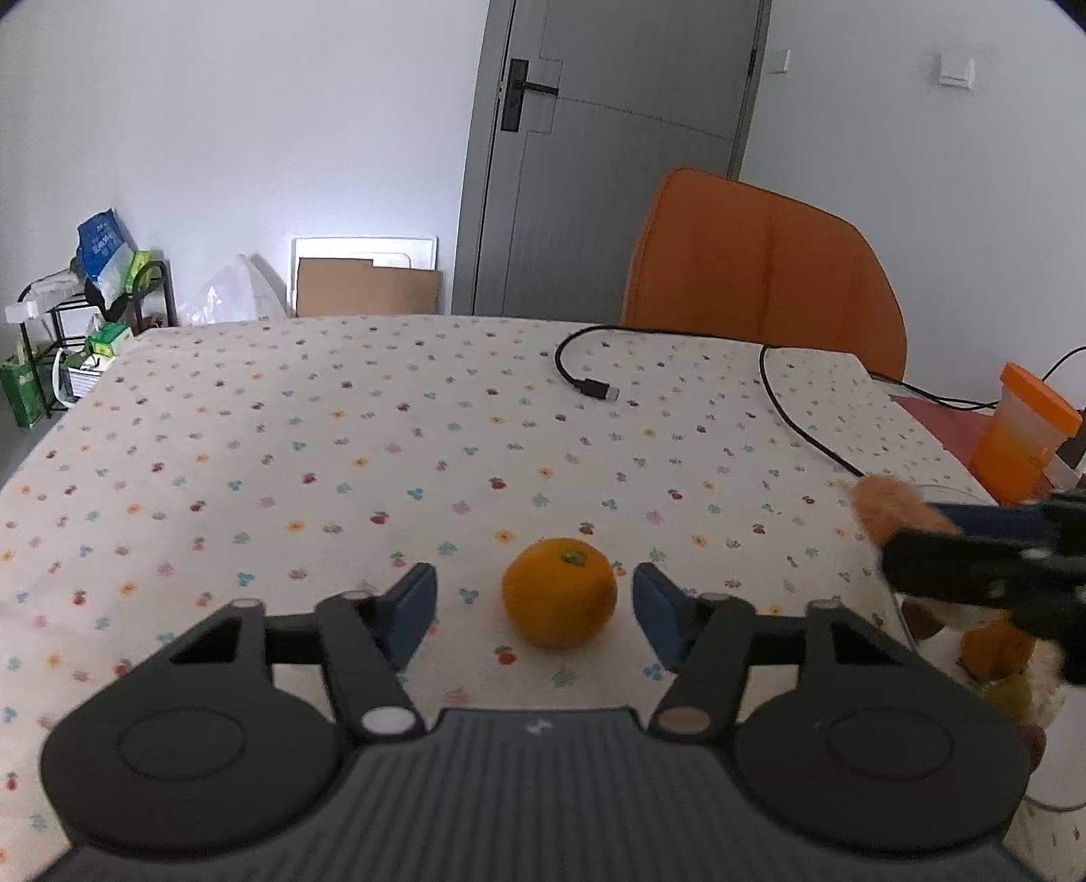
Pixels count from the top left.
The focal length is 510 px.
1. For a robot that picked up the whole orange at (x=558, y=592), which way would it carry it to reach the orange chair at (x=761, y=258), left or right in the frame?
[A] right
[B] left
A
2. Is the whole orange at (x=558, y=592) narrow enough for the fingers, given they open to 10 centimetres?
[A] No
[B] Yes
B
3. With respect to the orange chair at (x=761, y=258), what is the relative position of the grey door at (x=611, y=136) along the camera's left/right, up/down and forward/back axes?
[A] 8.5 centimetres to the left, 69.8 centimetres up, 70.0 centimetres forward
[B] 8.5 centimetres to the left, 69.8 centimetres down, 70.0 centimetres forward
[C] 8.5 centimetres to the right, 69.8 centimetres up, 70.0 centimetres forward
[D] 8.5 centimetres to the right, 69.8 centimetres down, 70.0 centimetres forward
A
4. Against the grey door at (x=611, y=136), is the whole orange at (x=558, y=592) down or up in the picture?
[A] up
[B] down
B
